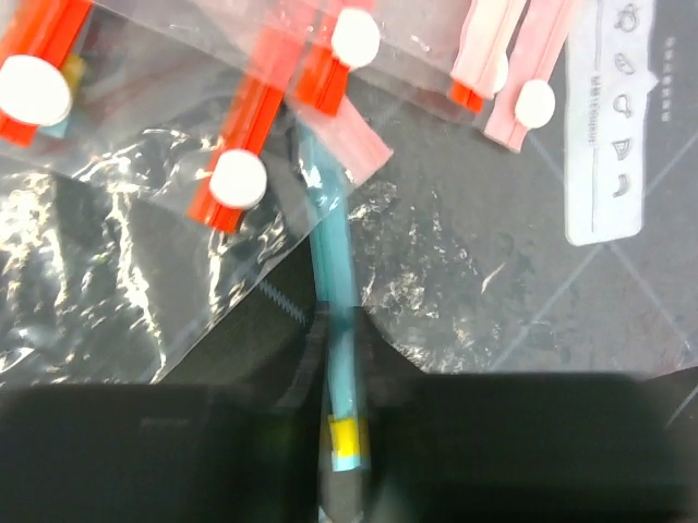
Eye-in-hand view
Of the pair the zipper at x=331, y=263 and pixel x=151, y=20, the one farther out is the zipper at x=331, y=263.
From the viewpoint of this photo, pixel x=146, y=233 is thirteen centimetres away.
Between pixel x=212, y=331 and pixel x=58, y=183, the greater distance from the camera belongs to pixel x=212, y=331.
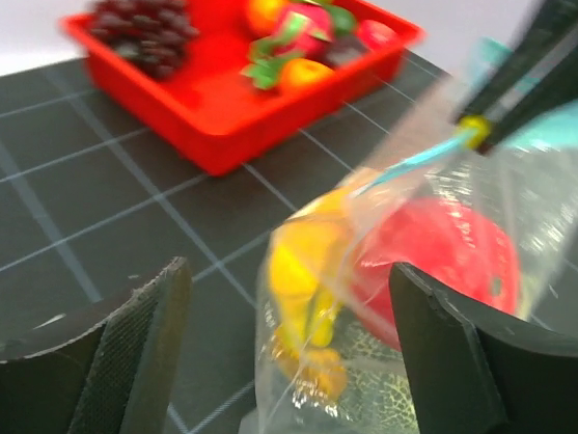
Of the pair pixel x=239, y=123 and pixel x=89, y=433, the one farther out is pixel x=239, y=123.
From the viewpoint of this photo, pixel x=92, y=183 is forty-four centimetres away.
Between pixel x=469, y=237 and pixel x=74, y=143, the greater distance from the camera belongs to pixel x=74, y=143.
